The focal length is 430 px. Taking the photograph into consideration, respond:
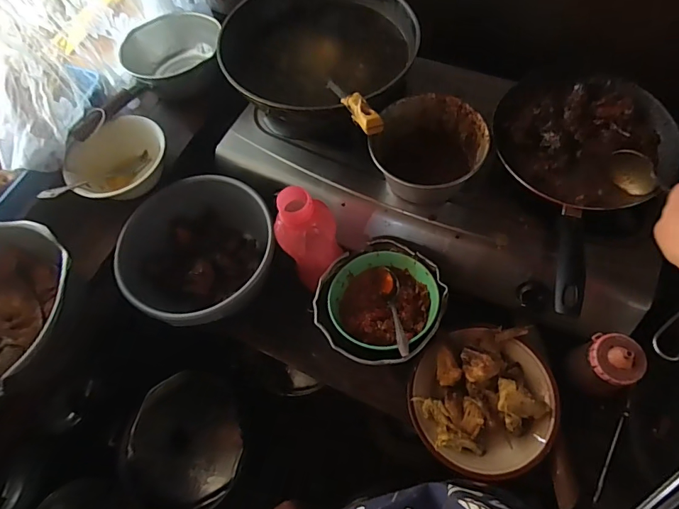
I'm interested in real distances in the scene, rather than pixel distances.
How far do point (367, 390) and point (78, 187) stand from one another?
1.784 feet

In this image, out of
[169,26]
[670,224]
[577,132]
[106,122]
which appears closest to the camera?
[670,224]

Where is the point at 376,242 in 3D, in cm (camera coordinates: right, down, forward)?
(6.0, -1.9, 68.2)

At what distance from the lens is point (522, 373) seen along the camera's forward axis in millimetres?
612

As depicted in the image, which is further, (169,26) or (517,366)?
(169,26)

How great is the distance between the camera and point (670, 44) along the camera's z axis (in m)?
0.65

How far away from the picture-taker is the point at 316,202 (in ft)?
1.87

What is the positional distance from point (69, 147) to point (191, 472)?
86.0cm

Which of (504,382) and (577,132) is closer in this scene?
(504,382)

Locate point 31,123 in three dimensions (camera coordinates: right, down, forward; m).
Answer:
(-0.467, -0.200, 0.701)

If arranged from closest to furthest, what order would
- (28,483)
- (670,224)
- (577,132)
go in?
(670,224) → (577,132) → (28,483)

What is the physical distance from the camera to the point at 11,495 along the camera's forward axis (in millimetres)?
1178

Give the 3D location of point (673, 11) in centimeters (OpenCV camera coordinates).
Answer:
(51.4, -37.3, 63.1)

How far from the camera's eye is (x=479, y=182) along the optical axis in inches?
25.32

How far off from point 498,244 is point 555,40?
0.42 metres

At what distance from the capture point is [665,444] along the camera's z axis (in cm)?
53.5

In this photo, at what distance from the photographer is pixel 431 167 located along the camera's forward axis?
0.69 m

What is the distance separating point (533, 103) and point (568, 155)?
11.6 cm

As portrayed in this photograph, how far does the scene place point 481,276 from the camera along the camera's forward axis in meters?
0.63

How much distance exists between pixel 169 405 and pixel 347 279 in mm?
891

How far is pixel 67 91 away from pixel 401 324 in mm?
604

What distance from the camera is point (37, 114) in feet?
2.28

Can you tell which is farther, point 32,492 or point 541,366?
point 32,492
